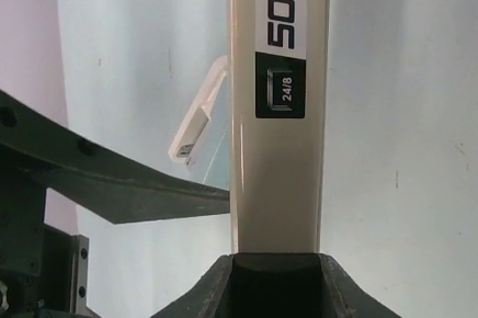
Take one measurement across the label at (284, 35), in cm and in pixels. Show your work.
True size ≈ 1.3 cm
Edges: (255, 35), (306, 35)
Apparent size = 306 - 255 = 51 px
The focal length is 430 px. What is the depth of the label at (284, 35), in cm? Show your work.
Depth = focal length × true size / apparent size = 430 × 1.3 / 51 = 11.0 cm
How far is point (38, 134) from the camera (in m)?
0.160
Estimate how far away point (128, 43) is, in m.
0.431
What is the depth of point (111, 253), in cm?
53.3
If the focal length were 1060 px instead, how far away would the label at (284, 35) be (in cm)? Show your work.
Depth = focal length × true size / apparent size = 1060 × 1.3 / 51 = 27.0 cm
